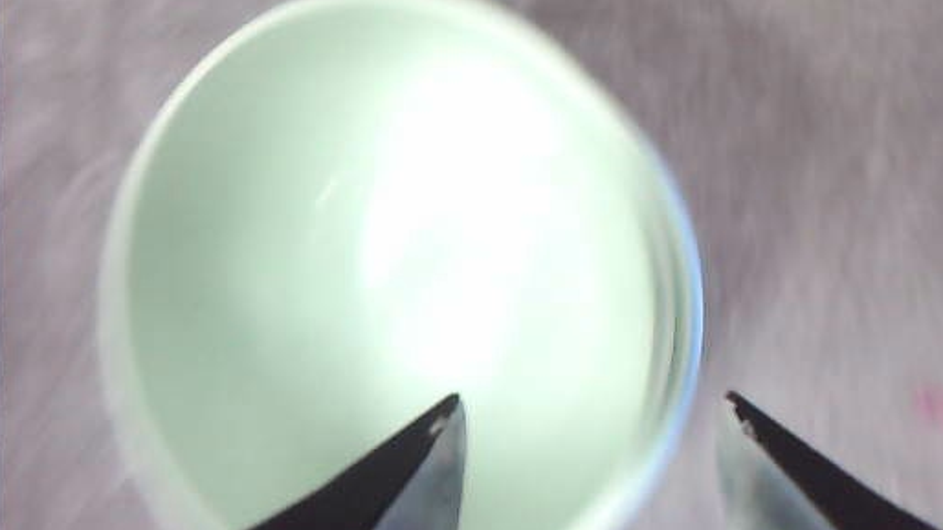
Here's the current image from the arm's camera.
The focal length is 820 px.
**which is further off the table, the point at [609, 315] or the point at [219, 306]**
The point at [219, 306] is higher.

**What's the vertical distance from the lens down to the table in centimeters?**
The camera is at 23.9 centimeters.

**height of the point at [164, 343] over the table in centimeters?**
It's 7.4 centimeters up.

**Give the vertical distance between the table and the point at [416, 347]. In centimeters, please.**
It's 1.5 centimeters up.

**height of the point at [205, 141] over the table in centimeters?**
Its height is 7.6 centimeters.

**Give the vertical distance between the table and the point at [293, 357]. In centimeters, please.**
It's 4.4 centimeters up.

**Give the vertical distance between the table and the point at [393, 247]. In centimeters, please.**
Its height is 1.7 centimeters.

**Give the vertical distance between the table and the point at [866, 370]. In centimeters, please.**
It's 0.0 centimeters up.

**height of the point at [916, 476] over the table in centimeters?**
Its height is 0.0 centimeters.

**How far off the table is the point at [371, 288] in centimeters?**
It's 1.9 centimeters up.

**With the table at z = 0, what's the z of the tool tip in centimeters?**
The drop is 10.9 centimeters.

